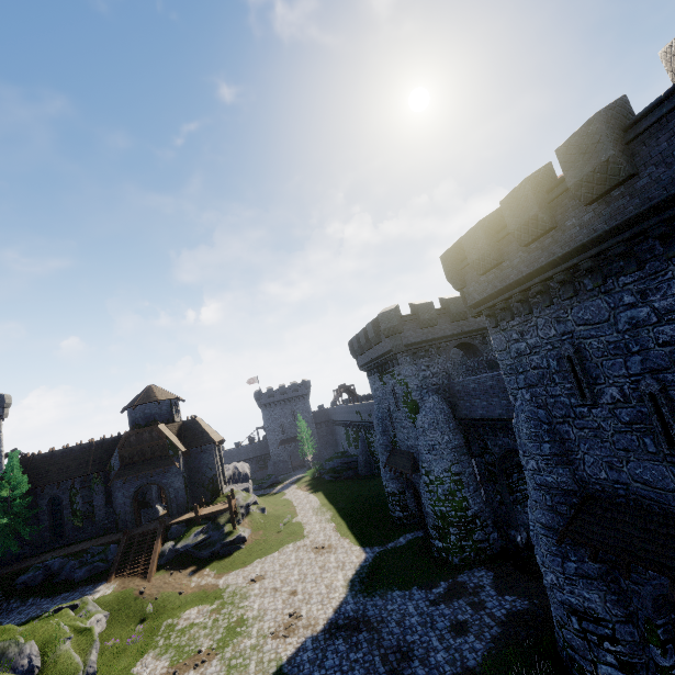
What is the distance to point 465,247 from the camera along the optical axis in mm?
14618

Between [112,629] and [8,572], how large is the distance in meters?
14.1

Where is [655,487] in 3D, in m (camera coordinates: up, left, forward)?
(-4.32, -9.14, 10.11)

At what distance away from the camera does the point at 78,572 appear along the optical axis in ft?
91.2

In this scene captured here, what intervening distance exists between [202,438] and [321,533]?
54.6 ft

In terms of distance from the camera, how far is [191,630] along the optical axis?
21.2 m

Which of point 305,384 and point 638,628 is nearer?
point 638,628

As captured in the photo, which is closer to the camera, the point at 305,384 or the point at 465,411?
the point at 465,411

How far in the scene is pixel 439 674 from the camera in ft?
47.1

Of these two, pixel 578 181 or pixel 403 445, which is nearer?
pixel 578 181

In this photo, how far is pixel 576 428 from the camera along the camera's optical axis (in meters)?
12.3

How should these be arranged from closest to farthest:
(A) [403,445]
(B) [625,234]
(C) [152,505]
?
1. (B) [625,234]
2. (A) [403,445]
3. (C) [152,505]

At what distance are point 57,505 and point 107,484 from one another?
4.82m

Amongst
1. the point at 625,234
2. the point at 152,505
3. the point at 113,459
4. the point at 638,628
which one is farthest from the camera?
the point at 152,505

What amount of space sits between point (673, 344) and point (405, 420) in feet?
64.9

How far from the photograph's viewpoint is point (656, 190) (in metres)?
8.26

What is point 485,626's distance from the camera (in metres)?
16.4

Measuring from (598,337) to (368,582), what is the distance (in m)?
20.3

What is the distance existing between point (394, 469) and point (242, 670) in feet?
53.0

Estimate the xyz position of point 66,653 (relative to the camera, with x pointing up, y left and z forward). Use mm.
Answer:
(-16651, 14263, 18530)

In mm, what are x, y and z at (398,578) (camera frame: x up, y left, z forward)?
(-15133, -3853, 22048)

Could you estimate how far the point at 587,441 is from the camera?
39.3 feet

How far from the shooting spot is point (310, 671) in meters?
15.7
